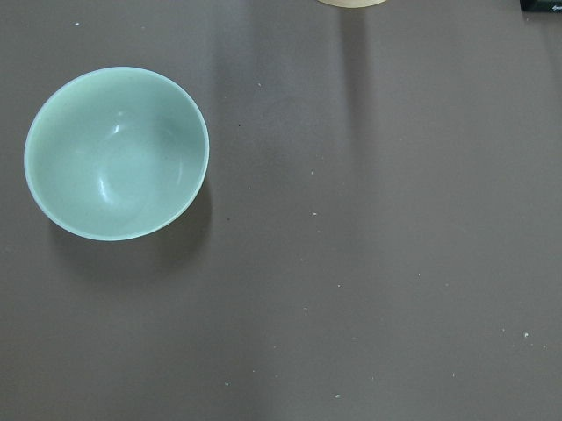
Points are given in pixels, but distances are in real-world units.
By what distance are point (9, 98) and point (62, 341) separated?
22.3cm

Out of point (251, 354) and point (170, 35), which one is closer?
point (251, 354)

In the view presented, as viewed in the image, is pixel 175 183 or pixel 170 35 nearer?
pixel 175 183

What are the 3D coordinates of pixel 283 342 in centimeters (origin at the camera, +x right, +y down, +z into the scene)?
(0.1, 10.9, 33.1)

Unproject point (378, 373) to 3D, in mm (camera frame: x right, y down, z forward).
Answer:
(78, 133, 329)

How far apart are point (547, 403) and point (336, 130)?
288 mm

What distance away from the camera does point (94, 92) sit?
32.4cm

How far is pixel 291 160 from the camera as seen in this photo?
0.363 meters

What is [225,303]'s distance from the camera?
33.6 cm

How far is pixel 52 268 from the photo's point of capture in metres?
0.337

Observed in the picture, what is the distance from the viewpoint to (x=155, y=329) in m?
0.329

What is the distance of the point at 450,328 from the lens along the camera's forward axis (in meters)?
0.339

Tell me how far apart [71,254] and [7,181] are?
0.292 feet

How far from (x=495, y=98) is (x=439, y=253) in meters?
0.160

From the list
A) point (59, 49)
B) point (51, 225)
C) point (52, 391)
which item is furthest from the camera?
point (59, 49)

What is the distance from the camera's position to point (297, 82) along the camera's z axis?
37.9cm

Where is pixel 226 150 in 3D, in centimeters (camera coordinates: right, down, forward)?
(-4.9, -5.3, 36.4)

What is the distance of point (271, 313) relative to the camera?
33.5cm

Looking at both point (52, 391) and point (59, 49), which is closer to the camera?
point (52, 391)

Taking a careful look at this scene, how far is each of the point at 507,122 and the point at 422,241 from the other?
0.143 metres

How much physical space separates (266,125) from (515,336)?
280 millimetres

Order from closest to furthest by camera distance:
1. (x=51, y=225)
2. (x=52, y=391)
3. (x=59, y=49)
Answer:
(x=52, y=391), (x=51, y=225), (x=59, y=49)

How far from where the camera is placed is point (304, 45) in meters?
0.387
